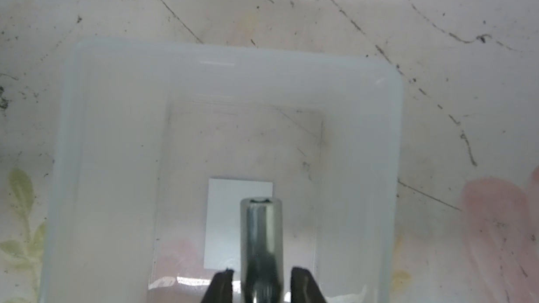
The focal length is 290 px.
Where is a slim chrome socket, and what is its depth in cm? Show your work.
Location: (261, 248)
Endpoints: (240, 282), (283, 282)
Apparent size = 283 - 240 = 43 px
Physical size ≈ 1.3 cm
Depth = focal length * physical size / apparent size = 290 * 1.3 / 43 = 8.8 cm
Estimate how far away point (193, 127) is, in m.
0.165
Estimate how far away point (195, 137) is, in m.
0.164
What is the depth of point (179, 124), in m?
0.166
